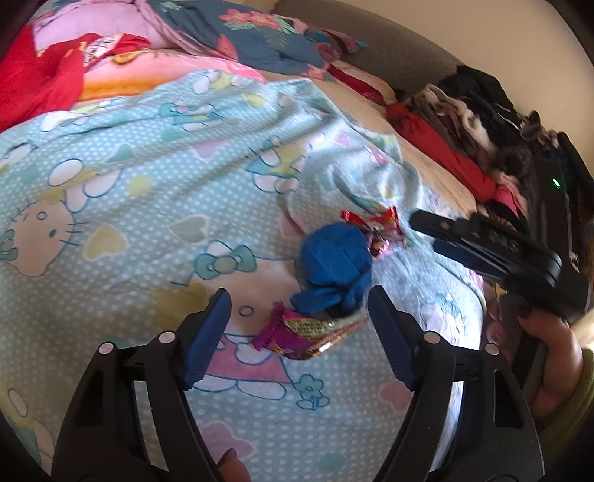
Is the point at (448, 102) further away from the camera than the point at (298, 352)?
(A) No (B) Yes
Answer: B
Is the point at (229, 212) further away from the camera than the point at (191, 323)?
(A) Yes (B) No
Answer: A
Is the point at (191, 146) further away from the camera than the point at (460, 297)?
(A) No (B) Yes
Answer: A
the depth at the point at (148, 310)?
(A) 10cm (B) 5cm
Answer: A
